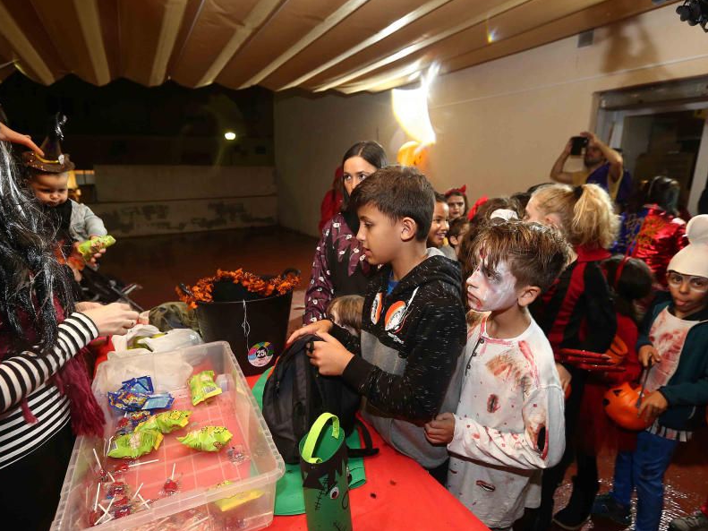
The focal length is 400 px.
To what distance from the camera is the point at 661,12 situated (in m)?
3.25

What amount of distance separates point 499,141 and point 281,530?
4795 millimetres

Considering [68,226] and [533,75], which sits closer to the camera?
[68,226]

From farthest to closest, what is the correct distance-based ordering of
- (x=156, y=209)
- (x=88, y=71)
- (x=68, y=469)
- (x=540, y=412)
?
(x=156, y=209)
(x=88, y=71)
(x=540, y=412)
(x=68, y=469)

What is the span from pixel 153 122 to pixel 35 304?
12128mm

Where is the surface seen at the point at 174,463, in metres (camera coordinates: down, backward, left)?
(0.57, -1.15, 0.52)

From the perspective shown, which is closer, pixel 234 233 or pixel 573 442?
pixel 573 442

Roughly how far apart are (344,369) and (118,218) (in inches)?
453

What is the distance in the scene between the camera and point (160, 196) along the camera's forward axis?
11.2 metres

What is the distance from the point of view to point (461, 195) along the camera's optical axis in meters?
3.66

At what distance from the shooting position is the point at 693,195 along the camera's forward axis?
11.3ft

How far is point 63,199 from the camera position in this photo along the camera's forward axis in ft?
8.20

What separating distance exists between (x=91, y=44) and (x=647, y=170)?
6.08 meters

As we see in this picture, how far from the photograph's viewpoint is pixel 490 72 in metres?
4.88

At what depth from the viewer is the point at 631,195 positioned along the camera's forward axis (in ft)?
11.1

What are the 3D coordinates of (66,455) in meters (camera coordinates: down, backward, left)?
(0.59, -1.24, 0.89)

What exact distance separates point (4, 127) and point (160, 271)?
600 centimetres

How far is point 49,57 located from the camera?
5.41 m

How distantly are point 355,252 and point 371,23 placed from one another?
10.2ft

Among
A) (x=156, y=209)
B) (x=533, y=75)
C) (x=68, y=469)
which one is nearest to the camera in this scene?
(x=68, y=469)

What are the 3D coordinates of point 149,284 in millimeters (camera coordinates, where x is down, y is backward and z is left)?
(288, -6100, 3100)

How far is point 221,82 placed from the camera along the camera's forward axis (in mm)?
7069
